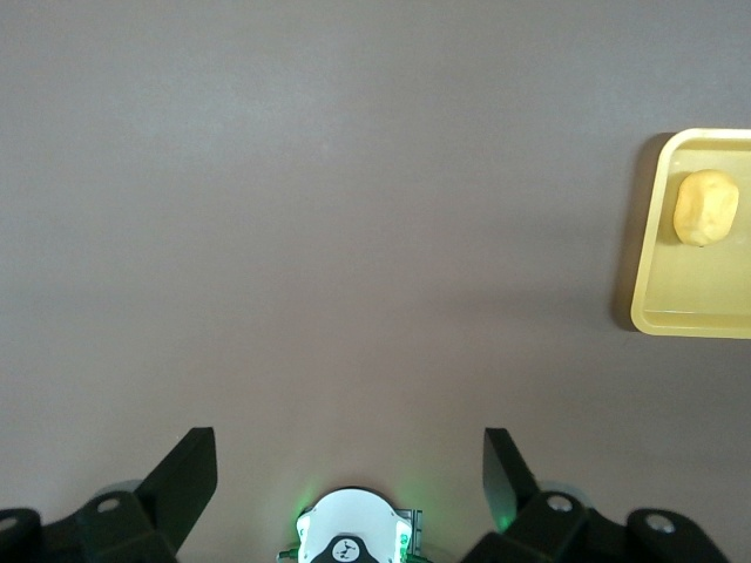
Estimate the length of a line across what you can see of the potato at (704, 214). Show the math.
Physical size ≈ 9.2 cm
Edges: (698, 245), (714, 170)
Apparent size = sqrt((714 - 698)^2 + (245 - 170)^2) = 77 px
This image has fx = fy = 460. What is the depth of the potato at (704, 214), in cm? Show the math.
Distance from the camera = focal length * physical size / apparent size = 460 * 9.2 / 77 = 55.0 cm
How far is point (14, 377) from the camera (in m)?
0.715
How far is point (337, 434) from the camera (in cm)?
69.8
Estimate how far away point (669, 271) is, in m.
0.604
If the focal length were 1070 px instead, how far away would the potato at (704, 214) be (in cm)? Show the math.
Distance from the camera = focal length * physical size / apparent size = 1070 * 9.2 / 77 = 127.8 cm
